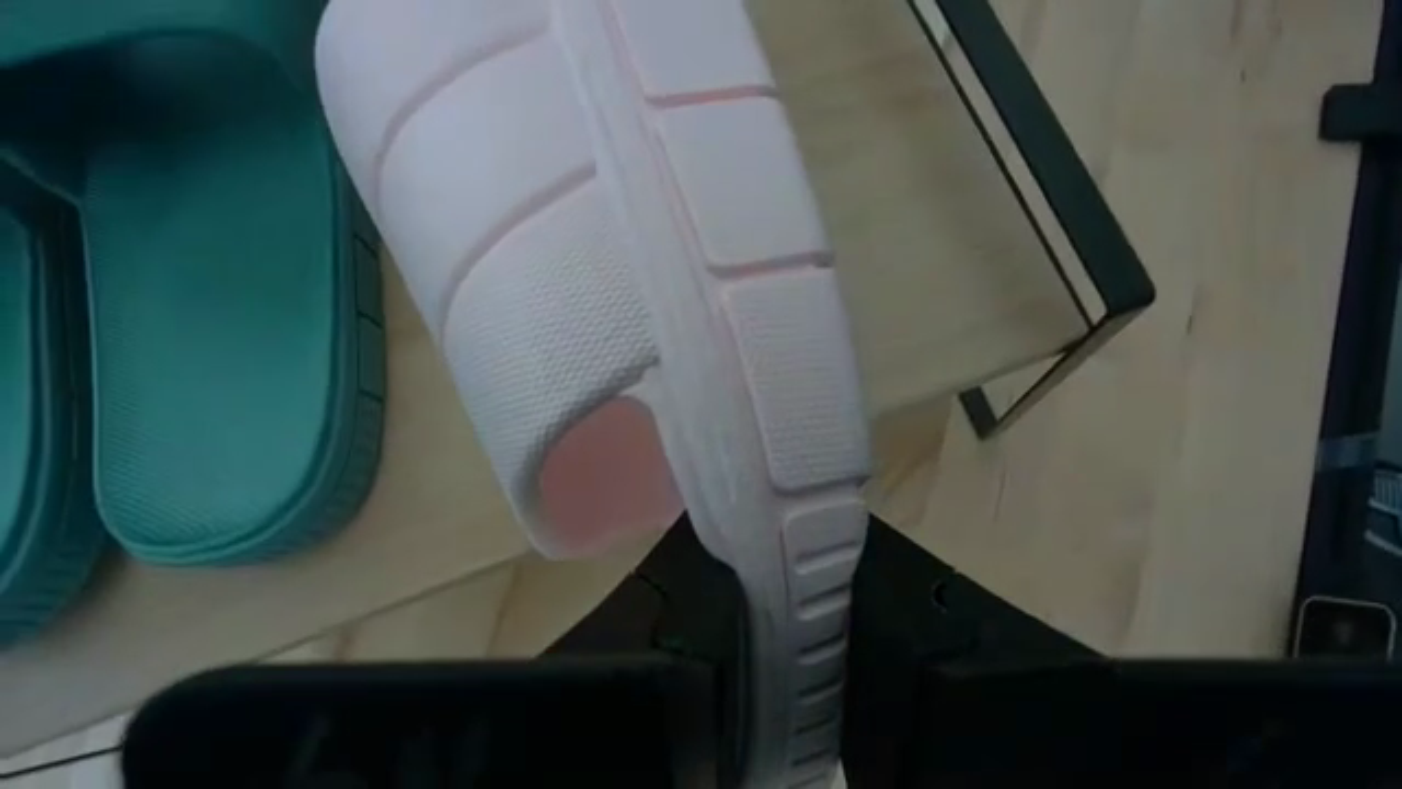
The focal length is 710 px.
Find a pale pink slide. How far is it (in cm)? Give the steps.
Pixel: (561, 132)
Edges: (479, 431), (835, 289)
Size in the image = sqrt((835 - 479)^2 + (431 - 289)^2) = 383 px
Physical size ≈ 4.5 cm
Depth = focal length * physical size / size in the image = 710 * 4.5 / 383 = 8.3 cm
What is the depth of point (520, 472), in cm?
8.4
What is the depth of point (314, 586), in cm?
21.0
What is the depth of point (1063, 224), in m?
0.16
